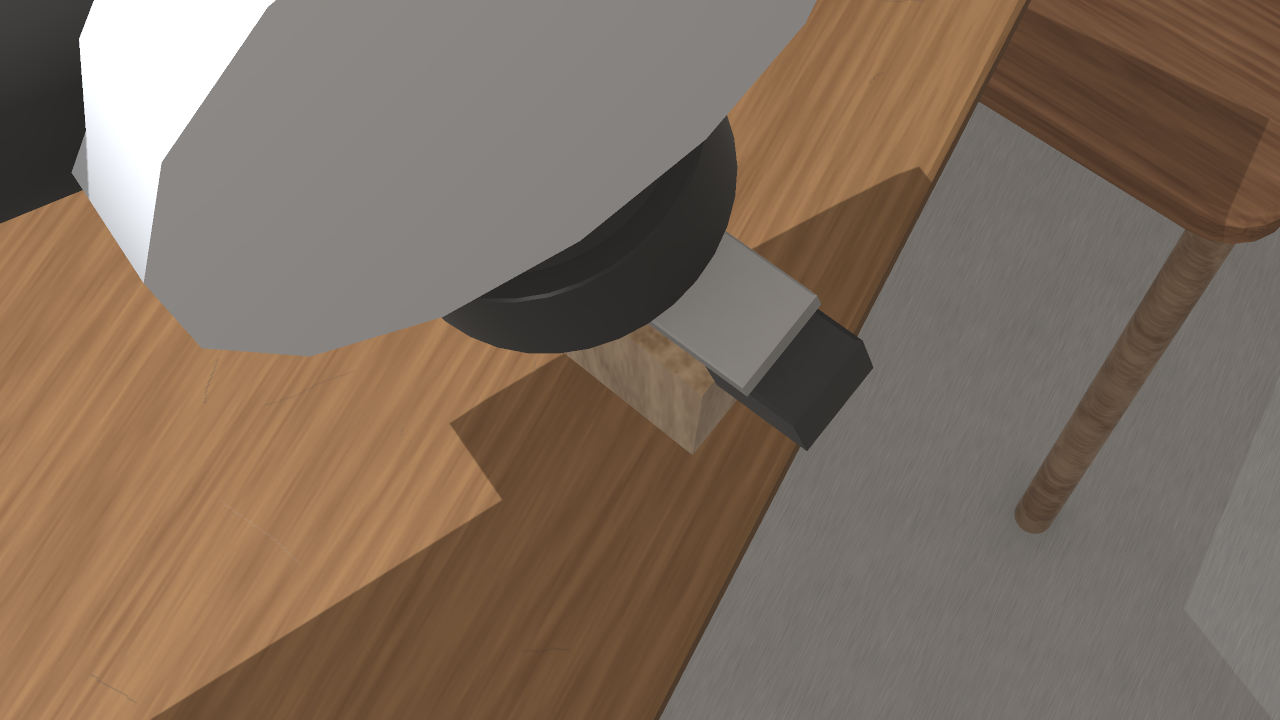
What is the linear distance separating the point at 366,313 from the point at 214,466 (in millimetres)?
333

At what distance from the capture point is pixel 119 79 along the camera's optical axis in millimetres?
242

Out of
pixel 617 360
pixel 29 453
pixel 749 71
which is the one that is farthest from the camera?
pixel 29 453

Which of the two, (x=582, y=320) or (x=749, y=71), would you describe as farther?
(x=582, y=320)

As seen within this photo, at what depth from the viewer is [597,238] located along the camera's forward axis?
378 mm

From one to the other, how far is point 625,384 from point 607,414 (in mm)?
124

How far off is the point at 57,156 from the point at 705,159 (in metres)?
0.15

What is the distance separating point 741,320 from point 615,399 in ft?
0.78

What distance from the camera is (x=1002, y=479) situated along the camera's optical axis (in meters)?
1.66

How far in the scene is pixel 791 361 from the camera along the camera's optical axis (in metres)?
0.41

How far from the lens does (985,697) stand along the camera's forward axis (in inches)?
62.33

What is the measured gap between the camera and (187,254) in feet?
0.85

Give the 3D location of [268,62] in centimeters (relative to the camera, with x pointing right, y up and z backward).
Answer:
(-3.9, 3.1, -23.6)

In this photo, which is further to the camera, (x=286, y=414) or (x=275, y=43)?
(x=286, y=414)

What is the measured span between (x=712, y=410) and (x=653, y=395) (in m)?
0.01

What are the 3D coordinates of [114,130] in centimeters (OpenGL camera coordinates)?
(-5.7, 2.5, -24.7)

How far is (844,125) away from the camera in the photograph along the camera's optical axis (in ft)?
2.25

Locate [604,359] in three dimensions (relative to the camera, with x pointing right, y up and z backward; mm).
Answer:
(-8, 0, -499)

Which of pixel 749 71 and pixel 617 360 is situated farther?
pixel 617 360

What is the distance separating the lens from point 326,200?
268 millimetres

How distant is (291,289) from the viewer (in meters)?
0.28

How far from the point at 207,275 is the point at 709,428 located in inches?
10.78

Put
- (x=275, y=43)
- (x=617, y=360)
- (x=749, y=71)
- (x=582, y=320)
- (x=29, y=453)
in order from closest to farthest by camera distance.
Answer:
(x=275, y=43)
(x=749, y=71)
(x=582, y=320)
(x=617, y=360)
(x=29, y=453)
